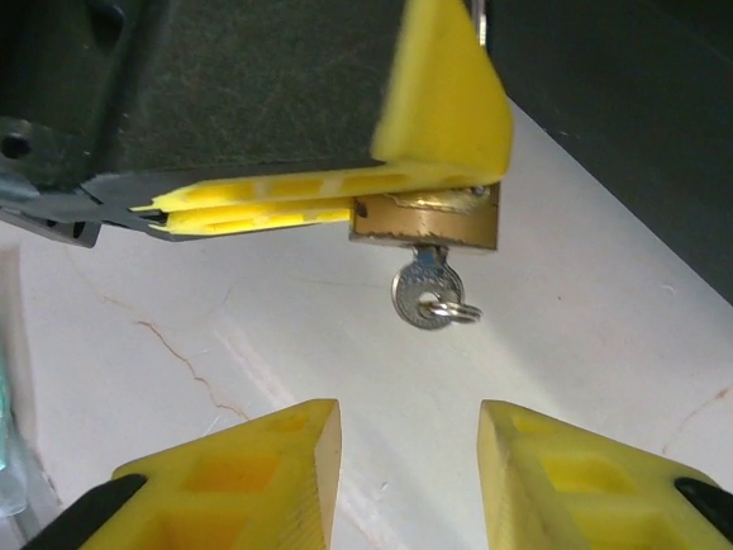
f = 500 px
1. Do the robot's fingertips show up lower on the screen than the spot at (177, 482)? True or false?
False
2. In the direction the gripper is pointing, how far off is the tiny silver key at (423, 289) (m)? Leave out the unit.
0.018
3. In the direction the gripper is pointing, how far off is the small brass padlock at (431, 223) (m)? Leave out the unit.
0.018
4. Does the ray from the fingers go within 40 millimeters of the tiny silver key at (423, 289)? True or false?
True
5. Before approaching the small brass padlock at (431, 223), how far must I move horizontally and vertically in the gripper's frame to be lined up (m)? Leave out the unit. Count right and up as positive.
0.004, 0.033
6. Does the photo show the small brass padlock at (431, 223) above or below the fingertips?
Above
